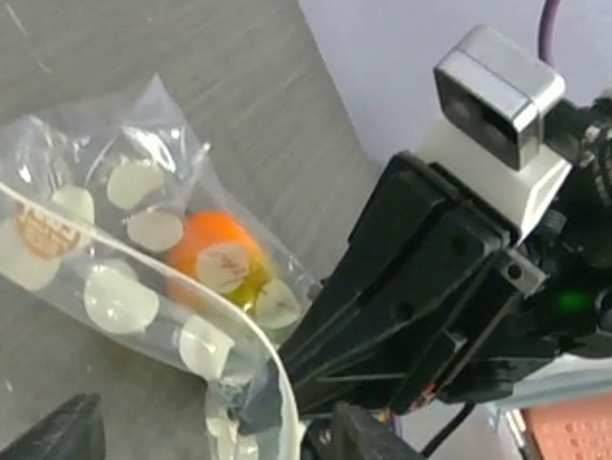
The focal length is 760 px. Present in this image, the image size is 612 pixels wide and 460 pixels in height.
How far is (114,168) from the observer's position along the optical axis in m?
0.385

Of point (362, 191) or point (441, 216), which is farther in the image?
point (362, 191)

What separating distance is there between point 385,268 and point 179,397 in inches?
6.11

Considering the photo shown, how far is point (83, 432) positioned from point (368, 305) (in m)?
0.203

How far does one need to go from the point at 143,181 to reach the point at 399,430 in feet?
1.151

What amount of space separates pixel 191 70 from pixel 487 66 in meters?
0.281

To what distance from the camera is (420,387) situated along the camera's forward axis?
33.3 cm

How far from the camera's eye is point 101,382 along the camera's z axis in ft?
1.163

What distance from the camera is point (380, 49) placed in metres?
0.775

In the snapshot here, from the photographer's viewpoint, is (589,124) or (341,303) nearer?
(589,124)

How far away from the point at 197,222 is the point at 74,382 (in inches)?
4.02

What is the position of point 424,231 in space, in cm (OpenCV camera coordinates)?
(4.7, 0.2, 31.2)

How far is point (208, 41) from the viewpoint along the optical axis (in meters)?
0.557

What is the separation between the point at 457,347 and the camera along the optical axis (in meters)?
0.322

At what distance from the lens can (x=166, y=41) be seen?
1.659 ft

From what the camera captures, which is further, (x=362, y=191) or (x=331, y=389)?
(x=362, y=191)

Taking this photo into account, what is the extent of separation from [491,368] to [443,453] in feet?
0.868

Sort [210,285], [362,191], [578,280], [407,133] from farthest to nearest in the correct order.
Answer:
[407,133]
[362,191]
[578,280]
[210,285]

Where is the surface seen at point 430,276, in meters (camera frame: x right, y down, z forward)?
(0.048, 0.019, 0.304)

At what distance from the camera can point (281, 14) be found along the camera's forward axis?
27.21 inches

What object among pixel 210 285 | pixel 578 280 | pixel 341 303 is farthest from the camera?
pixel 578 280

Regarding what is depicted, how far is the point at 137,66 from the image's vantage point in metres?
0.467

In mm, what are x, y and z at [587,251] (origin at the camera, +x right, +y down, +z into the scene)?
(127, 11, 358)
